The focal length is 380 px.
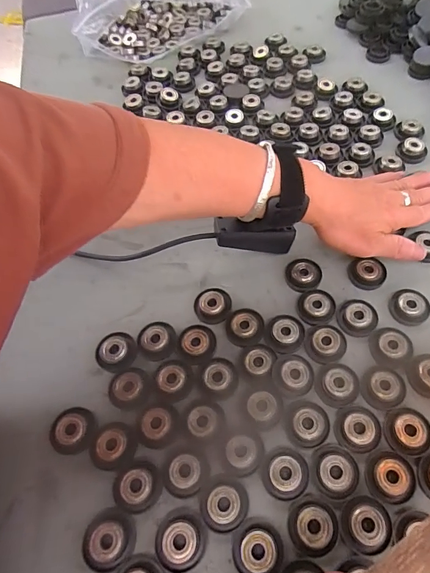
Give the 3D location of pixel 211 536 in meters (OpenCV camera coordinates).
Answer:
(-0.001, 0.163, 0.254)

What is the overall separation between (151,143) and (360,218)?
0.572 feet

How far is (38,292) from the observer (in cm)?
36.7

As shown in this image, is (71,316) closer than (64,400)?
No

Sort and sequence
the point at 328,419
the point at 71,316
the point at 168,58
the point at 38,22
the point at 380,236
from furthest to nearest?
the point at 38,22, the point at 168,58, the point at 71,316, the point at 380,236, the point at 328,419

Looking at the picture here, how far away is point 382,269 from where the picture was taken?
0.328 m

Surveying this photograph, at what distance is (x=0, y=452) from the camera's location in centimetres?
30.1

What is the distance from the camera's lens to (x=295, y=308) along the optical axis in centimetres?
32.6

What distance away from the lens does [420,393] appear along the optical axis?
0.915 ft

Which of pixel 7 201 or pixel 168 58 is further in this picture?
pixel 168 58

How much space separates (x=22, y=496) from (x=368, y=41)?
0.653 metres

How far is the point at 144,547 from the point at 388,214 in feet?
1.025

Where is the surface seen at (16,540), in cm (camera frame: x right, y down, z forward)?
(-13.0, 16.9, 27.0)

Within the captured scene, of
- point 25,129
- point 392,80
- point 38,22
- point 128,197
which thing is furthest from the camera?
point 38,22

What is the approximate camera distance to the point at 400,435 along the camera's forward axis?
0.858 feet

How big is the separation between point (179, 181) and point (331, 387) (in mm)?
186

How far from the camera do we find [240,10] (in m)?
0.542

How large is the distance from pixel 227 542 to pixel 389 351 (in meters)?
0.178

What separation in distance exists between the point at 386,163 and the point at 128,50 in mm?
414

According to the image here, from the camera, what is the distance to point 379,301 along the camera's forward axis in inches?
12.68

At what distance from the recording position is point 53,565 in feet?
0.852

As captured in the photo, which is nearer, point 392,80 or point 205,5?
point 392,80

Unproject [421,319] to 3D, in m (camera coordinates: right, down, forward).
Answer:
(0.174, 0.028, 0.305)
